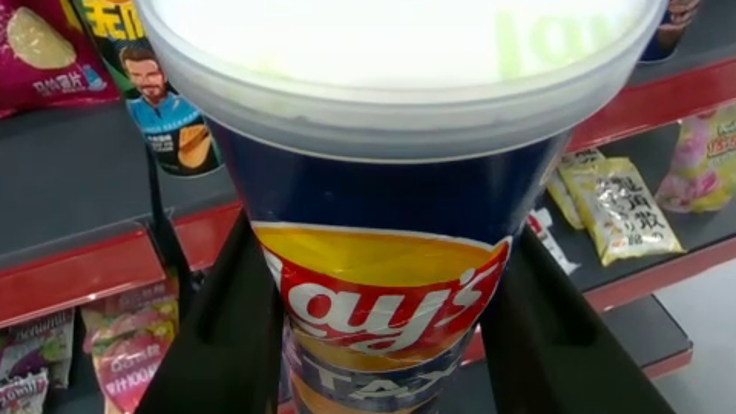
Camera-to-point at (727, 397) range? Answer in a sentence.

From the lens, the point at (727, 397) is about 119.1 centimetres away.

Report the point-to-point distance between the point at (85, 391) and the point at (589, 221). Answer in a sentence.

The direct distance between the point at (85, 391) and the point at (589, 221) works out to 80.6 centimetres.

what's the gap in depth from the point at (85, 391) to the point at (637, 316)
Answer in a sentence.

From the camera, the point at (637, 316) is more distant than the point at (85, 391) by 49.8 centimetres.

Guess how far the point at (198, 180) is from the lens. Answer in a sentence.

From the viewpoint of this photo, the point at (198, 180) is 35.7 centimetres away.

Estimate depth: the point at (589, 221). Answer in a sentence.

Relative to the camera, the point at (589, 221) sits at a depth of 82.7 centimetres.

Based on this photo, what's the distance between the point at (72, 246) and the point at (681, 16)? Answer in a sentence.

Taking depth into account, the point at (72, 246) and the point at (681, 16) are 48.5 centimetres apart.

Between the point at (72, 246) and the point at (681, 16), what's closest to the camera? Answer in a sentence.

Looking at the point at (72, 246) and the point at (681, 16), the camera sits closer to the point at (72, 246).

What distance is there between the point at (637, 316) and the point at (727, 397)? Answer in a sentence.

In the real scene, the point at (637, 316) and the point at (727, 397) are separated by 28.9 centimetres, point to point.

